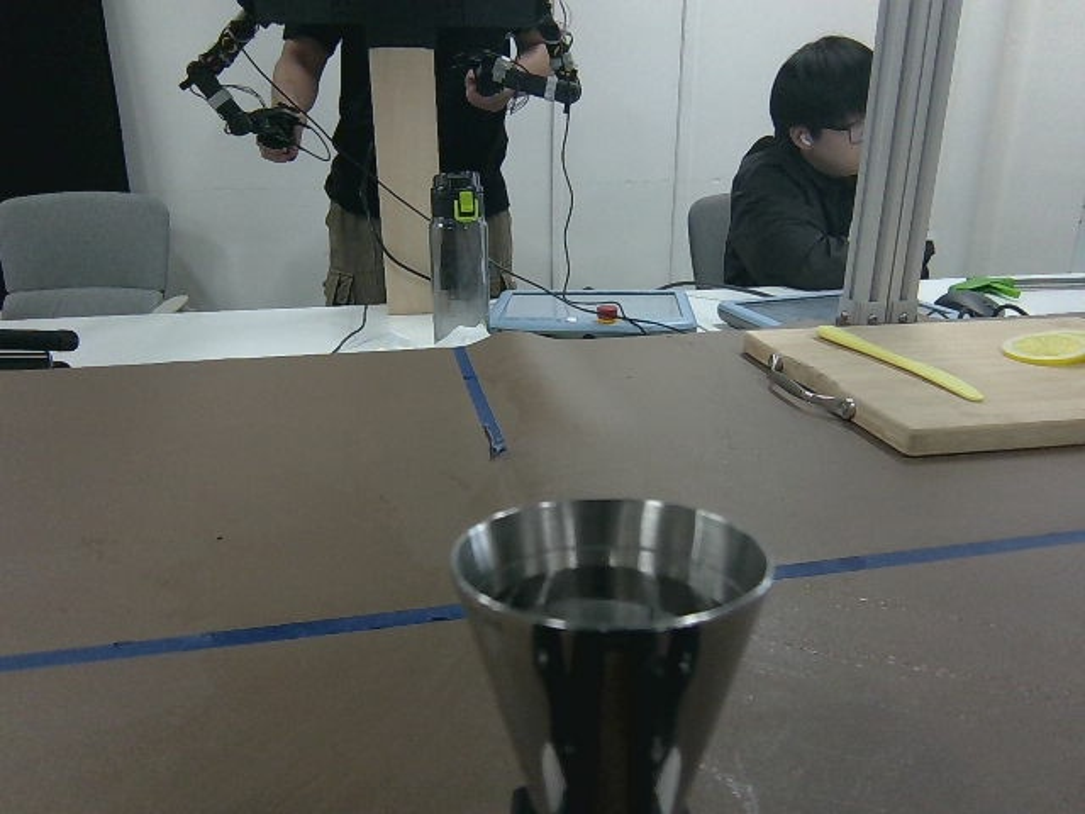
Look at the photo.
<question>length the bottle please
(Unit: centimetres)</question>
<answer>17.4</answer>
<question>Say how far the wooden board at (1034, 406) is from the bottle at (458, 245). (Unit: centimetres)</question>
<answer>60.8</answer>
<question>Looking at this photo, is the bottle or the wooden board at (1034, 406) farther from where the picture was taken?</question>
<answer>bottle</answer>
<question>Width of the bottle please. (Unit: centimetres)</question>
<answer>6.5</answer>
